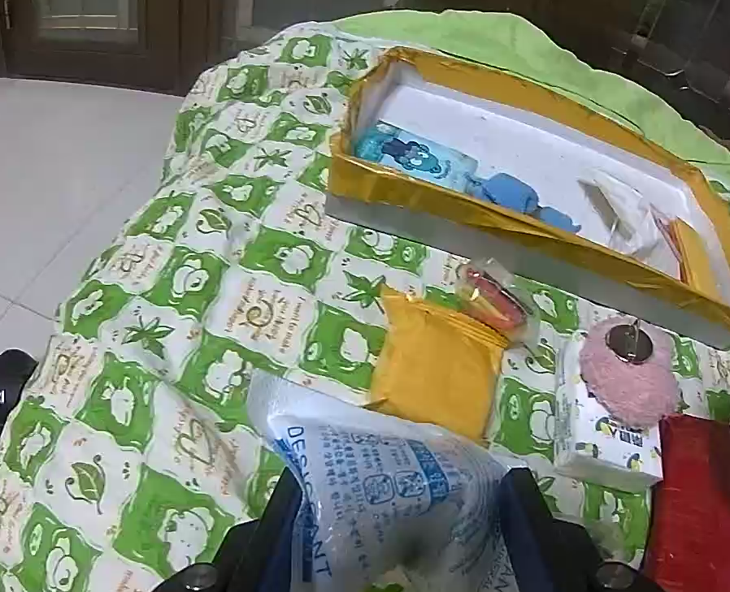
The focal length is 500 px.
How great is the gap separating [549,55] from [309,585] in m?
0.517

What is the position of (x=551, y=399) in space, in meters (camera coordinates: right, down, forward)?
(0.092, 0.051, 0.231)

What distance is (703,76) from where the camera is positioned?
85.4 centimetres

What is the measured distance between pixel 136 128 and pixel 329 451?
131.0 cm

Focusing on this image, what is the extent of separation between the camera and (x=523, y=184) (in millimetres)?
283

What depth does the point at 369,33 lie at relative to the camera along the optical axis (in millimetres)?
423

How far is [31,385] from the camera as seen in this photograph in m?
0.214

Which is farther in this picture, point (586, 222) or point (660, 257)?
point (586, 222)

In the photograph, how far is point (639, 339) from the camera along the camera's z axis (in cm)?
20.6

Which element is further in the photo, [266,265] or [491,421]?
[266,265]

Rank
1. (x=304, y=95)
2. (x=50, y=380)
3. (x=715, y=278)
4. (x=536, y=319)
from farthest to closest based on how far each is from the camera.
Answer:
1. (x=304, y=95)
2. (x=715, y=278)
3. (x=536, y=319)
4. (x=50, y=380)

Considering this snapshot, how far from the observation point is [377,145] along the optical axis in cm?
30.6

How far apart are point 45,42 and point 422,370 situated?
1.813m

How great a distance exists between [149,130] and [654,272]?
1249 millimetres

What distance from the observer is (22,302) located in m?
0.753

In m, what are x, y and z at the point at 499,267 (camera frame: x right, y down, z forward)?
(0.078, -0.017, 0.284)

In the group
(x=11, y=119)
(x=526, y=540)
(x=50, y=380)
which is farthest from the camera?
(x=11, y=119)

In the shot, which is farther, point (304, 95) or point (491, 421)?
point (304, 95)

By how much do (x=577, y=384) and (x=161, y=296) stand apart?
0.680ft

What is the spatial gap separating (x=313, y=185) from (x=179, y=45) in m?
1.208

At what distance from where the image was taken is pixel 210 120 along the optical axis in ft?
1.183

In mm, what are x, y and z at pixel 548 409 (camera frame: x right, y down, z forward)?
(89, 55, 227)

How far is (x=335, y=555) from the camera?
0.095 meters
